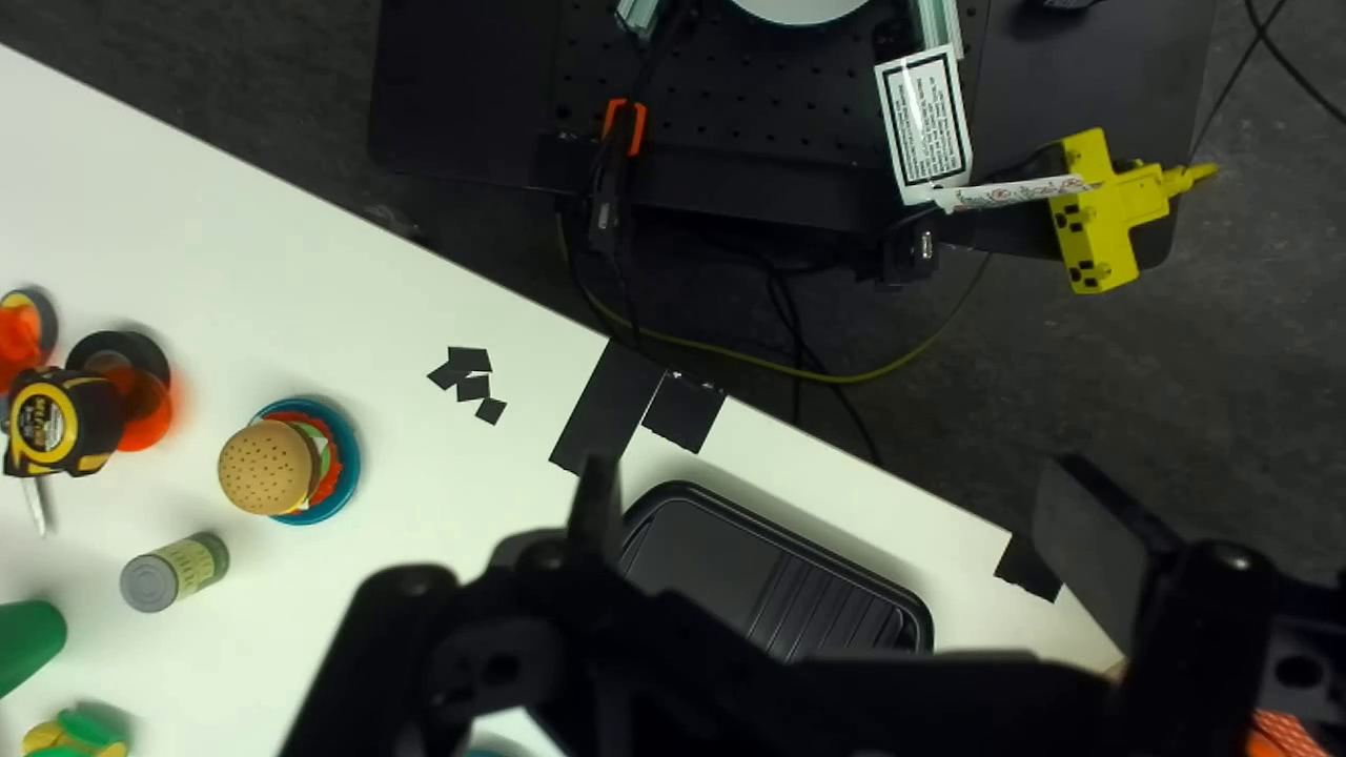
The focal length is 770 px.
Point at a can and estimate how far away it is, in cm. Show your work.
Pixel: (184, 566)
Edge pixels: (162, 548), (186, 596)
Apparent size = √((186 − 162)² + (596 − 548)²) = 54 px
Actual size ≈ 3.9 cm
Distance = focal length × actual size ÷ apparent size = 770 × 3.9 ÷ 54 = 55.6 cm
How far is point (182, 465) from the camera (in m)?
0.617
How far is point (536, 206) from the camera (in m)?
1.418
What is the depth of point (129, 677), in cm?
63.0
